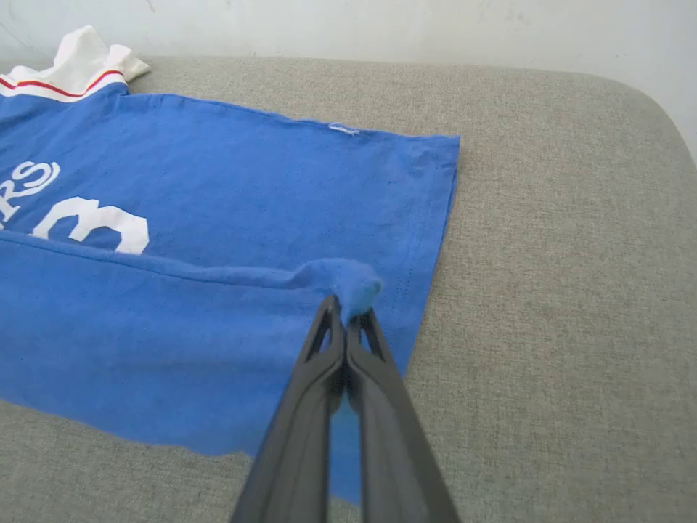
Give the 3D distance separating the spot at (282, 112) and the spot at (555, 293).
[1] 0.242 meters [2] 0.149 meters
[1]
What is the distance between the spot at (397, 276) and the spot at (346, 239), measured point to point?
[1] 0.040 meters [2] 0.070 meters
[1]
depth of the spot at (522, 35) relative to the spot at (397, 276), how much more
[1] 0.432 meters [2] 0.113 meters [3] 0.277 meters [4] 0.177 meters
[4]
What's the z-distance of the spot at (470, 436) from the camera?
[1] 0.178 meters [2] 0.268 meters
[1]
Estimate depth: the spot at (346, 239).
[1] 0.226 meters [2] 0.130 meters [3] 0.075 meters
[1]
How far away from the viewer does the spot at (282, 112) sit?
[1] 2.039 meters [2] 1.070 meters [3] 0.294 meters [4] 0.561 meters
[3]
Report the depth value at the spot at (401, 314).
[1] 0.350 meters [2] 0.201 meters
[2]
